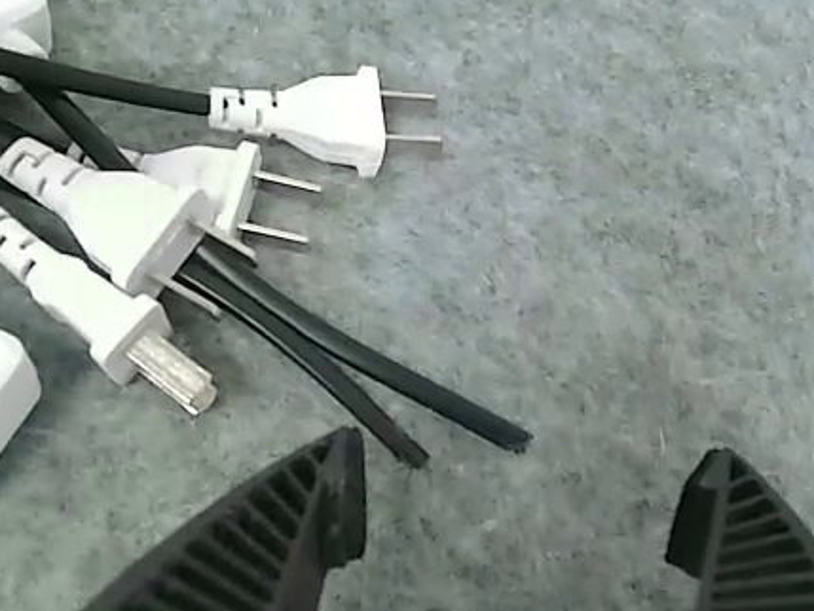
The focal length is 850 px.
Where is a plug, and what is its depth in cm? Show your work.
Location: (124, 329)
Edge pixels: (0, 207), (204, 411)
Apparent size = sqrt((204 - 0)**2 + (411 - 207)**2) = 288 px
True size ~ 5.5 cm
Depth = focal length * true size / apparent size = 850 * 5.5 / 288 = 16.2 cm
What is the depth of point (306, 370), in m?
0.17
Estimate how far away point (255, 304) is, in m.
0.17
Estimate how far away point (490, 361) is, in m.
0.18
